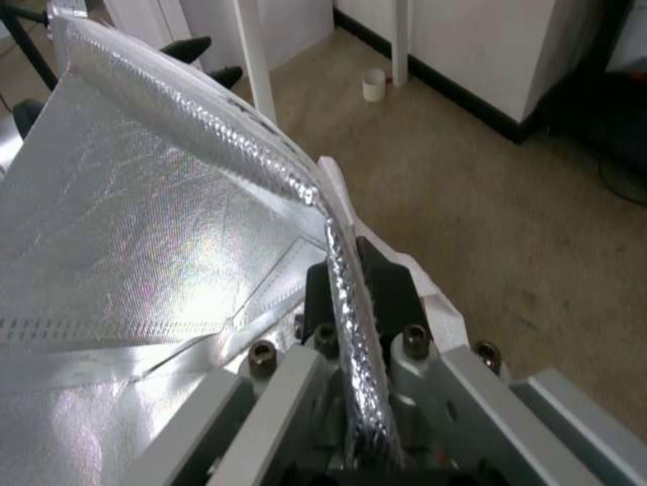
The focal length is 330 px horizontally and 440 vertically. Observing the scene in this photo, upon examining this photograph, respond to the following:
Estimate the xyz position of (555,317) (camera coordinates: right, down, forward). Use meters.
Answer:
(0.508, 0.119, 0.713)

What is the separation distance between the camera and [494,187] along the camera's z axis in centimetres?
91.1

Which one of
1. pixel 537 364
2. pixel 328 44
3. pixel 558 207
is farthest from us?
pixel 328 44

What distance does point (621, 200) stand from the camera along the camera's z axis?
0.831m

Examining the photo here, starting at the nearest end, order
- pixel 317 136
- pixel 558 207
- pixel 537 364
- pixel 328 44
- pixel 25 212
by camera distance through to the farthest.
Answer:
1. pixel 25 212
2. pixel 537 364
3. pixel 558 207
4. pixel 317 136
5. pixel 328 44

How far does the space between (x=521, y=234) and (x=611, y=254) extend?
7.50 inches

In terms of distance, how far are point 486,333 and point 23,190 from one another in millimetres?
766

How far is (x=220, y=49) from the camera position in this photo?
4.255 ft

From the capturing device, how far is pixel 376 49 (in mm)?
1333

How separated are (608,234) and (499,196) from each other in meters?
0.251

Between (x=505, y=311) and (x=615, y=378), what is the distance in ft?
0.685

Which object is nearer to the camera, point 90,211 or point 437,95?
point 90,211

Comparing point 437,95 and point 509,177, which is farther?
point 437,95

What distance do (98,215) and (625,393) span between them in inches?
33.89

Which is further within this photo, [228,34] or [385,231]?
[228,34]

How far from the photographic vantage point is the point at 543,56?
83.6 cm

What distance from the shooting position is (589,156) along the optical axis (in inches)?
35.84

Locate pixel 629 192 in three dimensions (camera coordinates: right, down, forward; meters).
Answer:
(0.787, -0.101, 0.836)

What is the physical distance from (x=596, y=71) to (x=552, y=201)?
0.893 ft

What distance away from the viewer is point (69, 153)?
14.7 centimetres

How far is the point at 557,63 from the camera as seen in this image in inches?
35.49

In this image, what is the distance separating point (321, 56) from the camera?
1.377 metres

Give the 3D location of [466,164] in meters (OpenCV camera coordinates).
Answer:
(0.421, -0.179, 0.965)
